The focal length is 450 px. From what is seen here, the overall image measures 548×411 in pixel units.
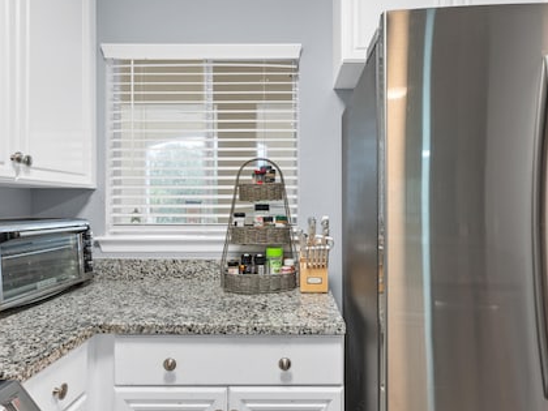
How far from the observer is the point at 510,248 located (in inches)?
41.2

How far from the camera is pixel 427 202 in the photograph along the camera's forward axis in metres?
1.09

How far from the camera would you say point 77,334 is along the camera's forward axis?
1.32 meters

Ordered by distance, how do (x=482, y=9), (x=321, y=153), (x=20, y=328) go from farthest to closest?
(x=321, y=153)
(x=20, y=328)
(x=482, y=9)

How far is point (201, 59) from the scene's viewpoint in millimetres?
2151

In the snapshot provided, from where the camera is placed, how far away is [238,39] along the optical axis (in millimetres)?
2149

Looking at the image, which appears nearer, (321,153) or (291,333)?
(291,333)

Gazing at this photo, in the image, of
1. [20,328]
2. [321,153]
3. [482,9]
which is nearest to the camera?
[482,9]

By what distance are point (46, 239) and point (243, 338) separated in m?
0.82

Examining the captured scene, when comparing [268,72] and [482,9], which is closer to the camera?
[482,9]

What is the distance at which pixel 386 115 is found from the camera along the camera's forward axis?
1120mm

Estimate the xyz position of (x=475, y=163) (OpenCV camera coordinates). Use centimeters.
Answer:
(48, -10, 106)

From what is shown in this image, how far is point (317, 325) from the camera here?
144cm

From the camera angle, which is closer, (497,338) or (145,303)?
(497,338)

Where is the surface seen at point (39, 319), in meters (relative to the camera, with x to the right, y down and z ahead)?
(-0.73, 0.36, 1.46)

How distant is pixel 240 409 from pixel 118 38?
173 cm

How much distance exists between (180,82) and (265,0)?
1.84ft

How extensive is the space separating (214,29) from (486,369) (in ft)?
5.96

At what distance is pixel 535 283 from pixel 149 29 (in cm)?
194

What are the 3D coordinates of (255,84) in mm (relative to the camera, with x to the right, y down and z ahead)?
(-88, -579, 2157)

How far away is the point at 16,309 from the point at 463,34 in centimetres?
159

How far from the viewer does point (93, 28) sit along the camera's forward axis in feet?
6.91

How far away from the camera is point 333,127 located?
84.2 inches
